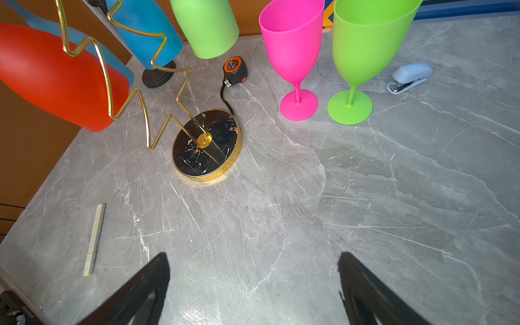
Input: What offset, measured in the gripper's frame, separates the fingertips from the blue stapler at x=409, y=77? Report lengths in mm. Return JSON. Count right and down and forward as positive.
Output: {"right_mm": 249, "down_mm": -66, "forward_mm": 258}
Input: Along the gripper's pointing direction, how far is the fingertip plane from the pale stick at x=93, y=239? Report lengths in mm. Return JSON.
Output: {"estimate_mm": 199}
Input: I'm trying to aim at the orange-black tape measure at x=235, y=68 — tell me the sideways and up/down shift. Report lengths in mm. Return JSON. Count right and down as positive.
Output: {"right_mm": -49, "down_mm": -73}
